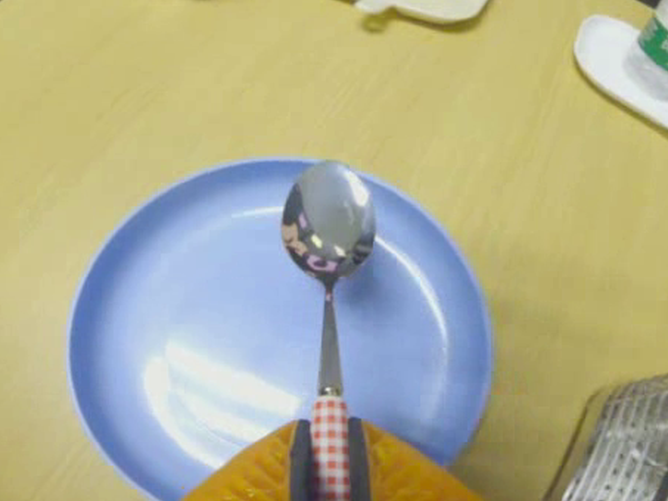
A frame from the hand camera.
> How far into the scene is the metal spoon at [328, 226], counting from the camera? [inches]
7.6
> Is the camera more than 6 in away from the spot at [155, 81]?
yes
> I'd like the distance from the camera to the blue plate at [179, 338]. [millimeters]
244
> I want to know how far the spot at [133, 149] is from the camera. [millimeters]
305
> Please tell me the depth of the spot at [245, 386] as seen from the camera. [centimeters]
23.7
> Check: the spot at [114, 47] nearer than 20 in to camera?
yes
